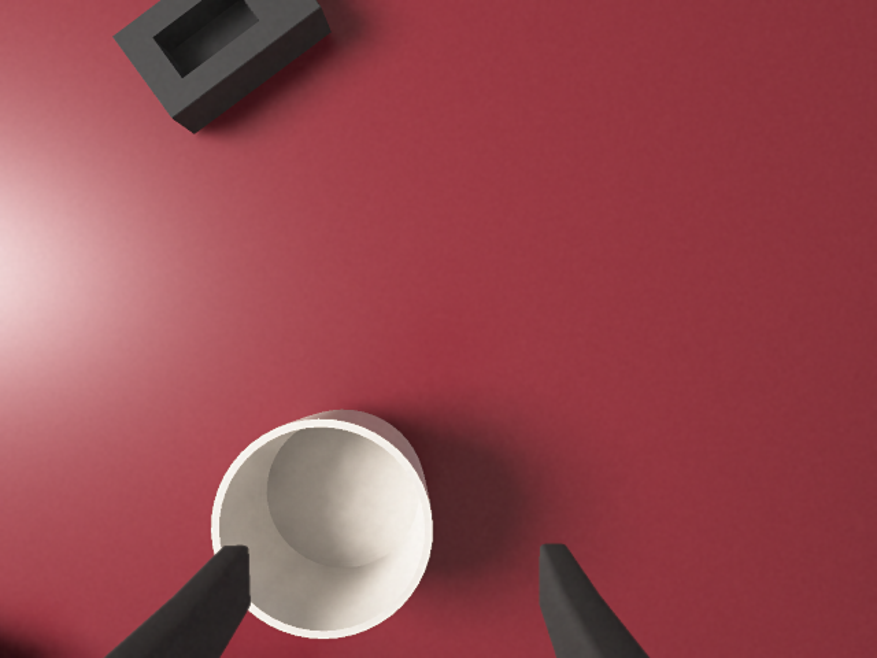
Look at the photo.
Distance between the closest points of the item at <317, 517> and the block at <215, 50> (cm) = 20
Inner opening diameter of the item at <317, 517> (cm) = 12
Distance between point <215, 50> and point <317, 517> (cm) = 32
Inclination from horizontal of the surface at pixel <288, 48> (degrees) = 90
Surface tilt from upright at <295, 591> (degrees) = 5
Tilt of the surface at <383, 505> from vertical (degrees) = 90
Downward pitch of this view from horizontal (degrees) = 88
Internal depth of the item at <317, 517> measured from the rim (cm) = 7
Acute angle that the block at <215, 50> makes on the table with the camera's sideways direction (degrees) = 36
